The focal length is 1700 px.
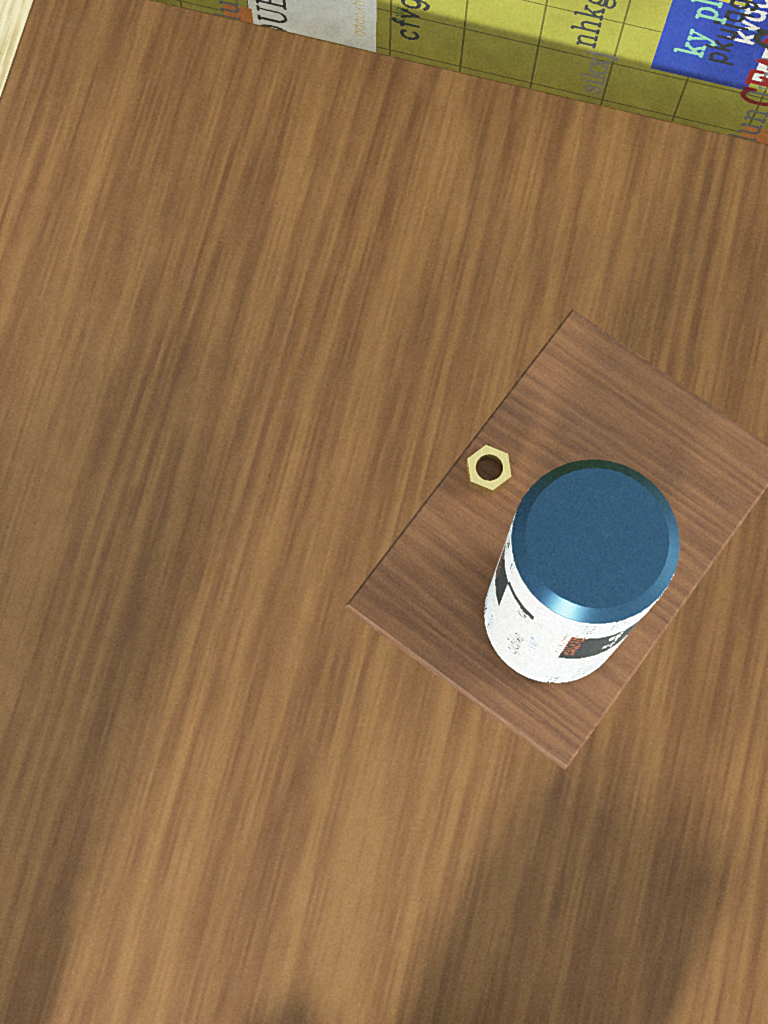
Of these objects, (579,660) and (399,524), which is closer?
(579,660)

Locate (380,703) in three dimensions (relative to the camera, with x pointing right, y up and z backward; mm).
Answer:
(-2, -102, -906)

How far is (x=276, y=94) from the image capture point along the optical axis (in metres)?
0.992

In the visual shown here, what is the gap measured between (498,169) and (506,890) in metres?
0.407

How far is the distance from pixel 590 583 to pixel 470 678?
0.138 m

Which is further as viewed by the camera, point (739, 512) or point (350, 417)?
point (350, 417)

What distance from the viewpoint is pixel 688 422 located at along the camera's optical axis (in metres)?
0.678

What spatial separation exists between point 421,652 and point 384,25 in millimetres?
534

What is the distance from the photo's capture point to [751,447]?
0.676 m

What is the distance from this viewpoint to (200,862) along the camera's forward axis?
88.5 centimetres

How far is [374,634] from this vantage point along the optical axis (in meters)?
0.915

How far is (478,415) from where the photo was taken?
3.102ft

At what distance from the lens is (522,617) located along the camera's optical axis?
0.565 m

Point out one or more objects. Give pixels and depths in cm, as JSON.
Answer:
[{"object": "can", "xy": [579, 569], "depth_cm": 52.6}]

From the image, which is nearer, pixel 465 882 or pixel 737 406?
pixel 465 882

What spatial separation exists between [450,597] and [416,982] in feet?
0.974

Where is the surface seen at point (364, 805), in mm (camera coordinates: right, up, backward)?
(-10, -154, -893)

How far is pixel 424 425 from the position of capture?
0.944m
